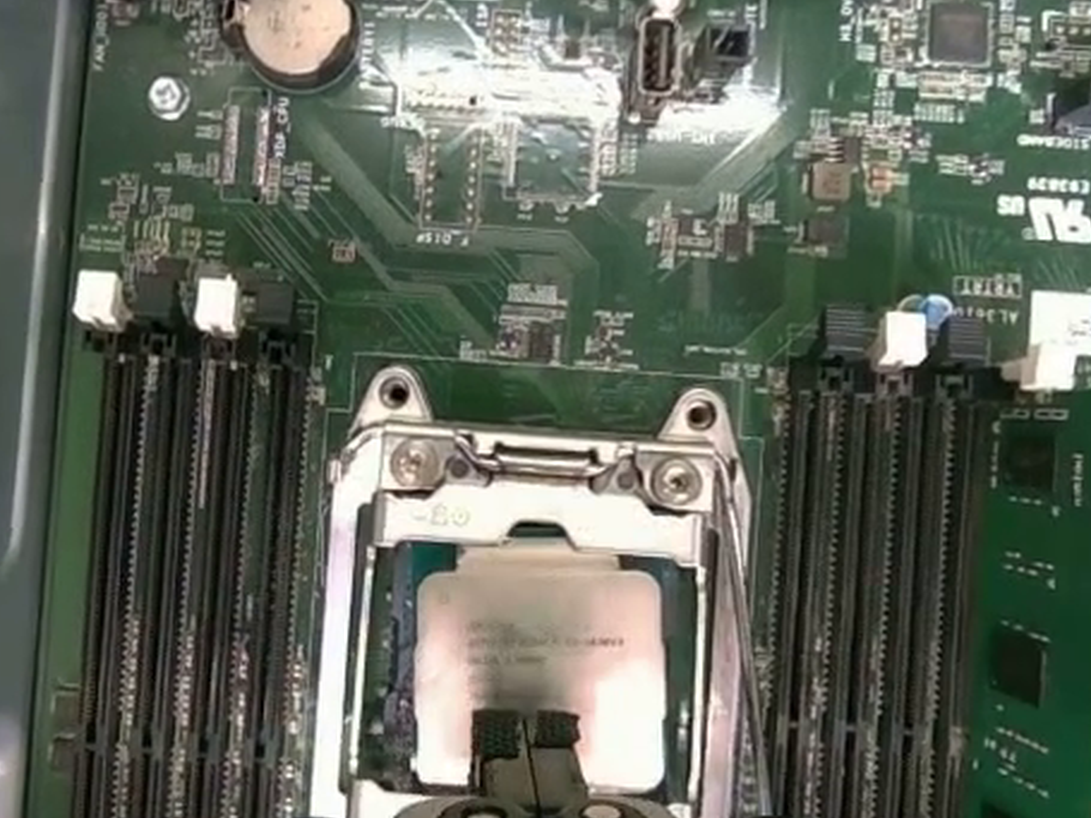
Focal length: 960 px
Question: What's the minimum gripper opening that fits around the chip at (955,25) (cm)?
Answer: 1.2 cm

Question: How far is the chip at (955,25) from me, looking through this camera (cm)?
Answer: 17.5 cm

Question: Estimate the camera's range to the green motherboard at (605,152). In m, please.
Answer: 0.176 m

